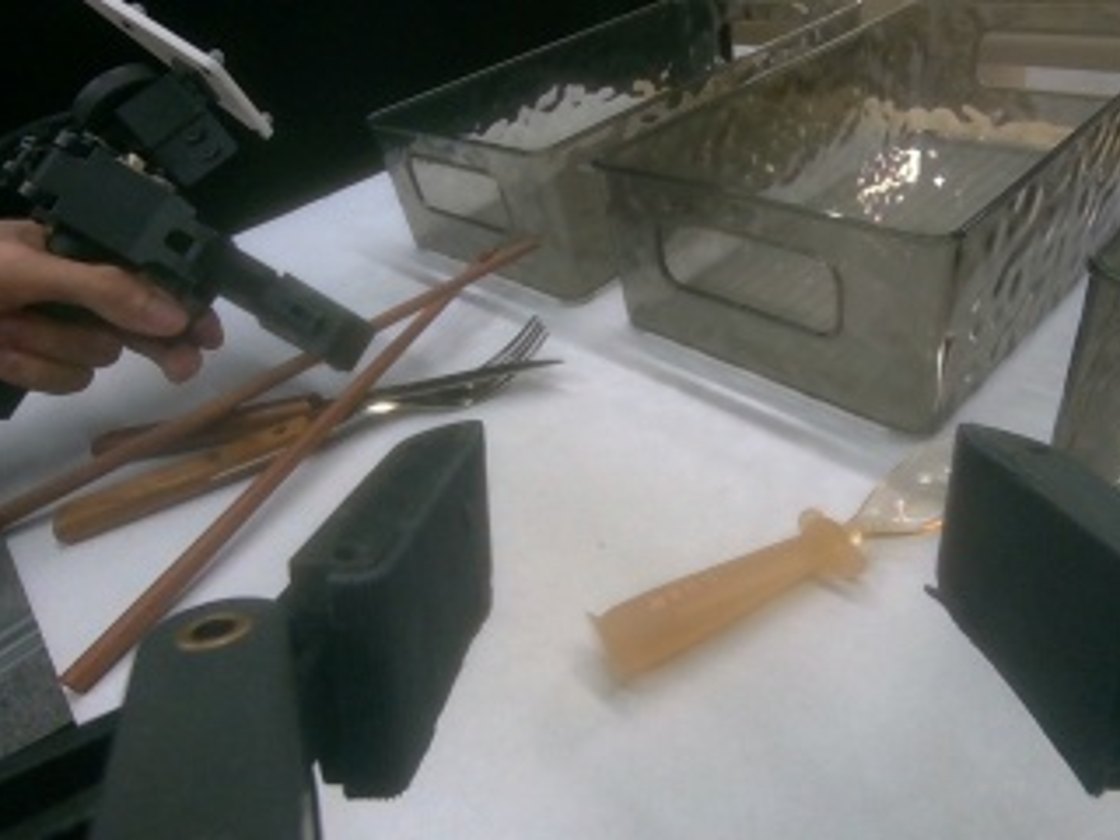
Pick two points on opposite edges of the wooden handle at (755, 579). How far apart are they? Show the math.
Actual size ≈ 7.7 cm
Edges: (607, 646), (852, 536)
Apparent size = √((852 - 607)² + (646 - 536)²) = 269 px
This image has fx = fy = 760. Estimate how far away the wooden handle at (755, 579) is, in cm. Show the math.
Depth = focal length × actual size / apparent size = 760 × 7.7 / 269 = 21.8 cm
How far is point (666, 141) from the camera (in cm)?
33.0
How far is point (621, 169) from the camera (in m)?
0.292
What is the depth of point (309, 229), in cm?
50.2
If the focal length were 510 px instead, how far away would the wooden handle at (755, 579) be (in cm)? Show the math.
Depth = focal length × actual size / apparent size = 510 × 7.7 / 269 = 14.6 cm
